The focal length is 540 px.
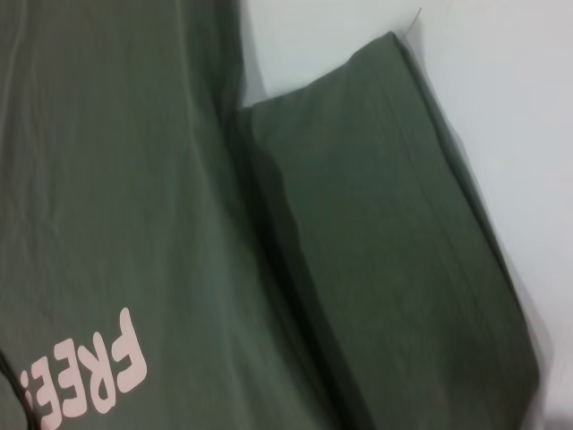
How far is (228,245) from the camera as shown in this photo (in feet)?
0.82

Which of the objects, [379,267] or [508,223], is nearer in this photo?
[508,223]

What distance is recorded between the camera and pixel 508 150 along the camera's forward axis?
0.19 meters

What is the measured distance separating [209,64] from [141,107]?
76 millimetres

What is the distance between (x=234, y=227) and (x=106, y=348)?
16.1 centimetres

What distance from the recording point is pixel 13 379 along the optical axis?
0.44 m

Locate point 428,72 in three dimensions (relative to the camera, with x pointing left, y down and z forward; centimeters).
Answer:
(-5.2, -5.5, 20.9)

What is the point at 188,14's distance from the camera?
0.27 m

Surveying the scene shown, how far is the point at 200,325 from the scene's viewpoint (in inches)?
11.48

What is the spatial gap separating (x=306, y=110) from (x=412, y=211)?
6.8cm

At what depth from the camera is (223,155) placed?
0.852 ft

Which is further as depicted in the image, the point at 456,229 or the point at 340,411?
the point at 340,411

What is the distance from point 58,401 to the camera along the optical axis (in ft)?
1.30

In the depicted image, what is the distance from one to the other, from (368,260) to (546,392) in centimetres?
7.9

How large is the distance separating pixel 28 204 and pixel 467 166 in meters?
0.35

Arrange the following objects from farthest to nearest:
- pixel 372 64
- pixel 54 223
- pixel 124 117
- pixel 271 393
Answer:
1. pixel 54 223
2. pixel 124 117
3. pixel 271 393
4. pixel 372 64

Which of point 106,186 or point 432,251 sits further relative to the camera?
point 106,186

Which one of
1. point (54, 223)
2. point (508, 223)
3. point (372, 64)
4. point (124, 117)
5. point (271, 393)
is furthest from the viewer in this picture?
point (54, 223)

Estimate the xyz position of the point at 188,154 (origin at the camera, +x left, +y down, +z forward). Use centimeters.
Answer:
(5.7, -3.4, 29.6)

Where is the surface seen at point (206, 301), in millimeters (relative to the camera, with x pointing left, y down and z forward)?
(45, 45, 288)

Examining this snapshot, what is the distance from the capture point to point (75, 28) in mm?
376

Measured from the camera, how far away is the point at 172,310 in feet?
1.01

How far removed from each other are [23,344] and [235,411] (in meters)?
0.24
